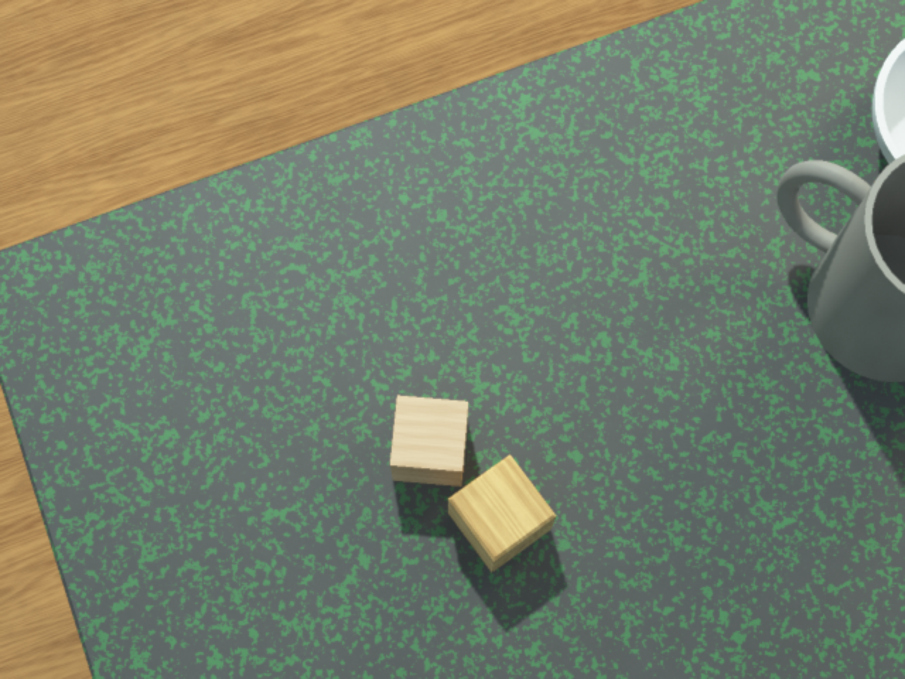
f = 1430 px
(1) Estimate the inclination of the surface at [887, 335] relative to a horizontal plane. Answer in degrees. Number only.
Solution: 90
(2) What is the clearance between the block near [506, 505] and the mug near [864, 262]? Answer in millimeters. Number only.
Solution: 164
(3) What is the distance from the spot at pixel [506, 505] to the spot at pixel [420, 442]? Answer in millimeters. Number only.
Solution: 49
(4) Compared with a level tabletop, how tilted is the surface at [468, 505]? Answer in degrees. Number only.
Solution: 1
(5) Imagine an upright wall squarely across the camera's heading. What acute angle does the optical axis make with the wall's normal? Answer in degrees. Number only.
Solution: 72
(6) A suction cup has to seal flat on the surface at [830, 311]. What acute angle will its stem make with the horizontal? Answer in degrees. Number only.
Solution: 0
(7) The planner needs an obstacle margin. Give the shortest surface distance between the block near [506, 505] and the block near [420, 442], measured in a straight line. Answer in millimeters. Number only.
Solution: 7
